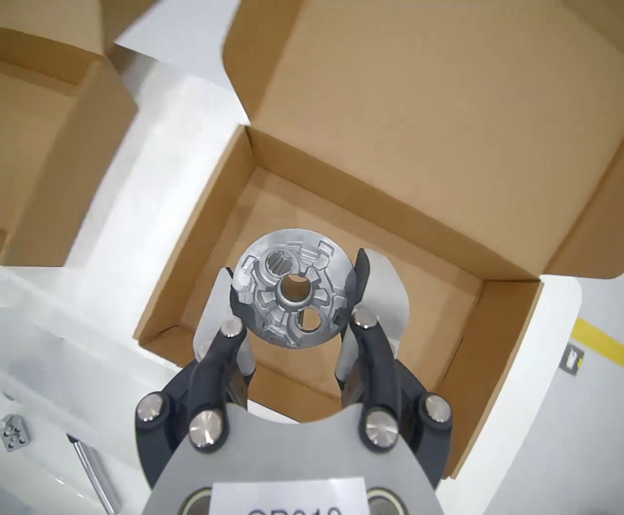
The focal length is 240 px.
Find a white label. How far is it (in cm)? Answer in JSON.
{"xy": [292, 498], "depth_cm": 4.6}
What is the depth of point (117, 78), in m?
0.210
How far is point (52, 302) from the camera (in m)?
0.256
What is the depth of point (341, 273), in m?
0.115
